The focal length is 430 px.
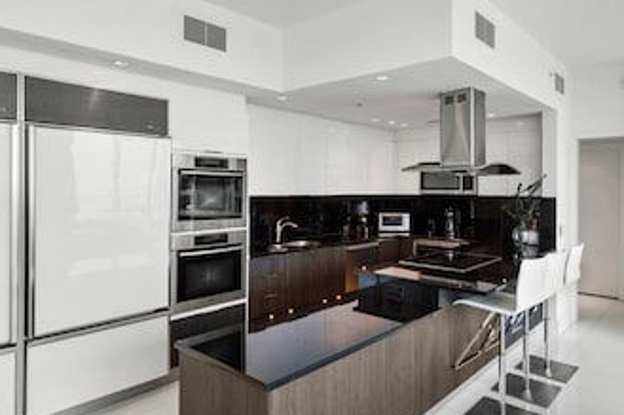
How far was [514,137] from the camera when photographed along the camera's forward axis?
487 cm

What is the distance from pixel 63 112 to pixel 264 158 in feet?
6.53

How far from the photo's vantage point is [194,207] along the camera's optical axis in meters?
3.40

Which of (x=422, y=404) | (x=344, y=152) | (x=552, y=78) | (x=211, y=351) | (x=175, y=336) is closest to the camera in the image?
(x=211, y=351)

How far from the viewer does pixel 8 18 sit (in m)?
2.21

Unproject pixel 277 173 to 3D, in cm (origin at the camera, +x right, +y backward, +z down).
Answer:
(-34, -452, -37)

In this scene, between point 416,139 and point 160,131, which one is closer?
point 160,131

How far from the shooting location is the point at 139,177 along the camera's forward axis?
3043mm

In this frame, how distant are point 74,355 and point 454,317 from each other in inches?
97.9

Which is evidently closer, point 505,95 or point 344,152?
point 505,95

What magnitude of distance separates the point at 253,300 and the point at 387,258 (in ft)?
7.05

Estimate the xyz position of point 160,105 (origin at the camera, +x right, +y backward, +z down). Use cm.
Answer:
(-110, -315, -76)

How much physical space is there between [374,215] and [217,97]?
326 centimetres

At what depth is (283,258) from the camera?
4.43m

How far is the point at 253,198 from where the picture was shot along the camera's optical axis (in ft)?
15.6

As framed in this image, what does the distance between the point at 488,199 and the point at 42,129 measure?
4881mm

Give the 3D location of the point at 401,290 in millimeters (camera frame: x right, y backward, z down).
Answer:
(620, -2969, 562)

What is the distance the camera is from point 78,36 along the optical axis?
245cm

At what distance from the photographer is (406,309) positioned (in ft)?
8.58

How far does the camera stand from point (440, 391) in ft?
9.54

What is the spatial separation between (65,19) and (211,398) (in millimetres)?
2152

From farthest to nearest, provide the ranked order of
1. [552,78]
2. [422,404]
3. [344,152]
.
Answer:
[344,152], [552,78], [422,404]
